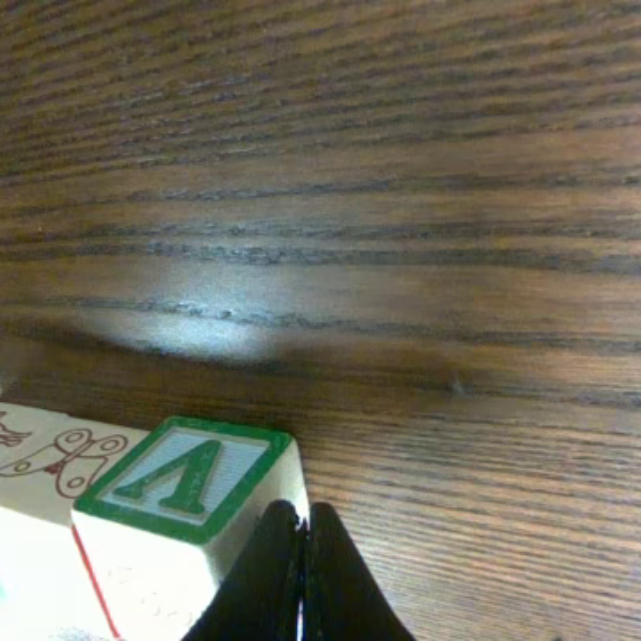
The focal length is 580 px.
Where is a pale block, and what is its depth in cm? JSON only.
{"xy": [166, 515], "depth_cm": 9.0}
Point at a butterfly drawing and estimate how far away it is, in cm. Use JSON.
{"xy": [72, 460], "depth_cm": 11.7}
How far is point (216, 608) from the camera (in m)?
0.061
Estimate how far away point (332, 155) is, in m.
0.082
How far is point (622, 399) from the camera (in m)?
0.078
